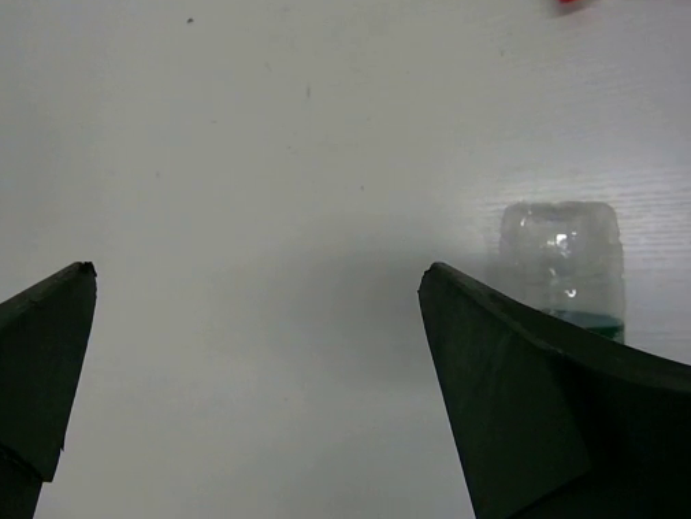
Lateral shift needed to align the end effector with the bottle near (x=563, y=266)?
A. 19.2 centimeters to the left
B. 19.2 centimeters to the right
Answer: B.
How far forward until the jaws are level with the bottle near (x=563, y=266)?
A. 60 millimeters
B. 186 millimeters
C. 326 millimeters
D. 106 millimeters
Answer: D.
